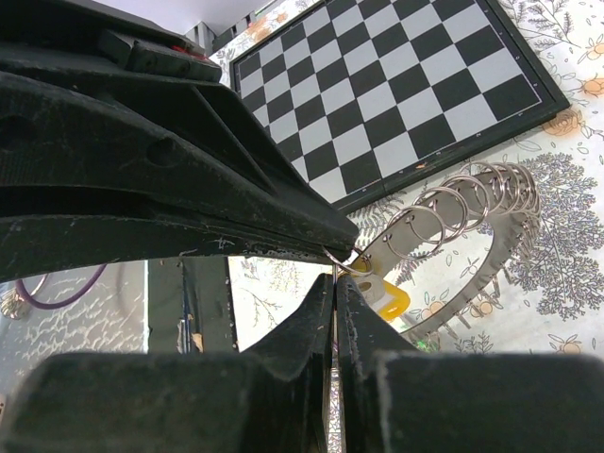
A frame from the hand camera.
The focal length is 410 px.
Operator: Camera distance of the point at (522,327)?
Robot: About 10.8 inches.
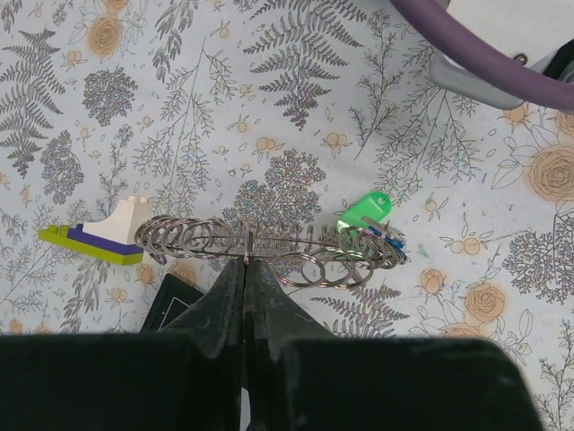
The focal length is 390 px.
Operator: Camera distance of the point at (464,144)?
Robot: About 12.0 inches.
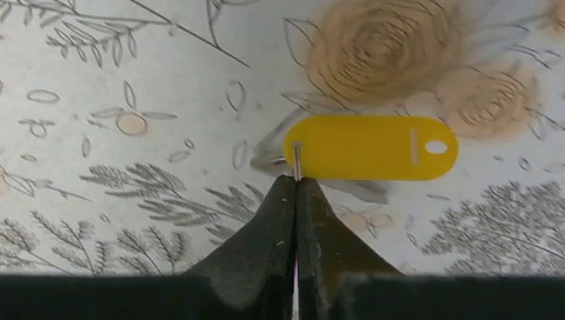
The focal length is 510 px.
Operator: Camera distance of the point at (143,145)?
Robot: About 6.4 inches.
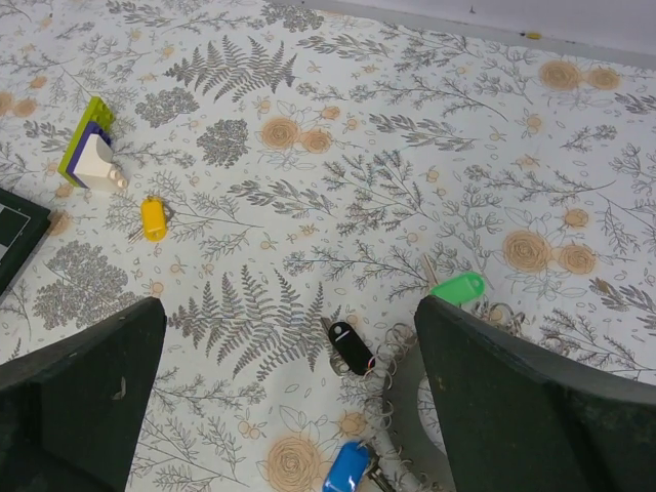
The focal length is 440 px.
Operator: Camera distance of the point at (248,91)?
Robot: About 19.3 inches.
